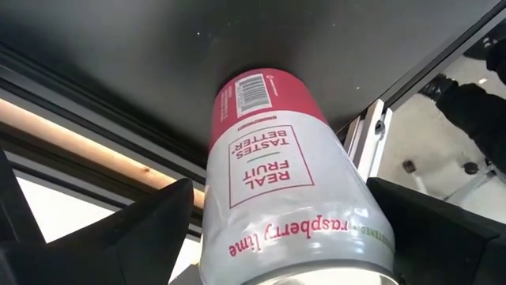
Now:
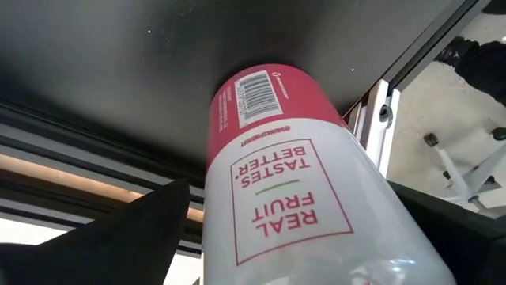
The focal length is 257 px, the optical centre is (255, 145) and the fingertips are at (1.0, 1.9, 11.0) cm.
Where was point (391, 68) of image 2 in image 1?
[389, 90]
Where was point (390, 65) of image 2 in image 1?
[387, 88]
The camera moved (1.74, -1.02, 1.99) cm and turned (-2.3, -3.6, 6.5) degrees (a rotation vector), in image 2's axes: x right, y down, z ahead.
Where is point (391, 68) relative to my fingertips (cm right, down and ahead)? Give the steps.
Same point in image 1: (389, 90)
Lens distortion: small, but the shift is too small to rely on once the turn is undone
Depth ≈ 13.9 cm
Right of the camera = (x - centre x) · depth / focal length = (391 - 255) · 13.9 / 257 = 7.4 cm
Down from the camera = (y - centre y) · depth / focal length = (68 - 145) · 13.9 / 257 = -4.2 cm
From the fingertips = (right, down, depth) - fingertips = (7.4, -4.2, 13.9) - (1.0, 1.9, 11.0) = (6.4, -6.1, 2.9) cm
Between the fingers? no
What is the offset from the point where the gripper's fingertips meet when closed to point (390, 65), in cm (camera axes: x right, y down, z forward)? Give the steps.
Same point in image 1: (387, 88)
Lens distortion: small
Without the rotation = (387, 88) rotated by (2.3, 3.6, -6.5) degrees = (401, 59)
Shift in x = 401 - 390 = 11 px
Pixels from centre = 401 - 255 = 146 px
Depth = (focal length · move right - pixels from centre · move ahead) / shift = (257 · 1.74 - 146 · 1.99) / 11 = (447.18 - 290.54) / 11 = 156.64 / 11 = 14.2 cm
Right of the camera ≈ 7.6 cm
Down from the camera ≈ -4.5 cm
From the fingertips = (right, down, depth) - fingertips = (7.6, -4.5, 14.2) - (1.0, 1.9, 11.0) = (6.6, -6.4, 3.2) cm
Between the fingers? no
